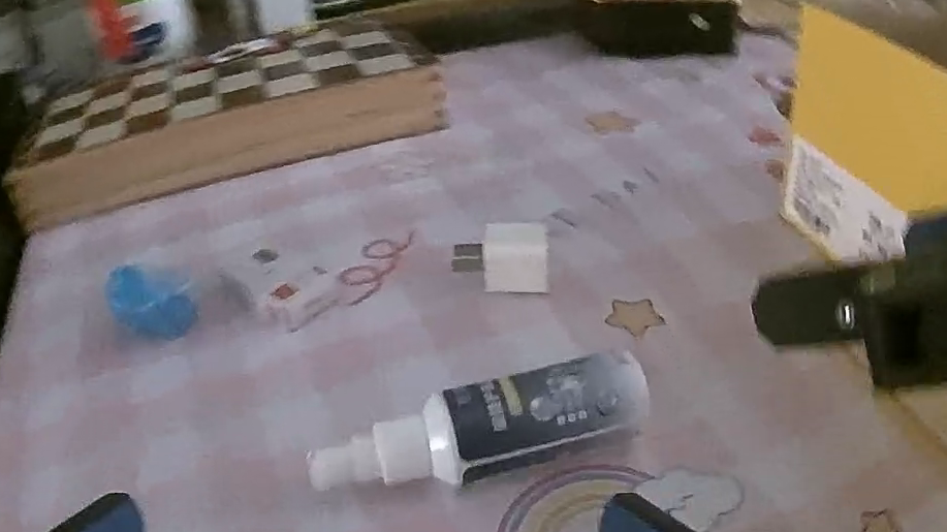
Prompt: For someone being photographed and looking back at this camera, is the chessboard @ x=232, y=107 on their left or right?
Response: right

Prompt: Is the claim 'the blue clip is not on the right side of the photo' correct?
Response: yes

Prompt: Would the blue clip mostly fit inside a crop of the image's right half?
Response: no

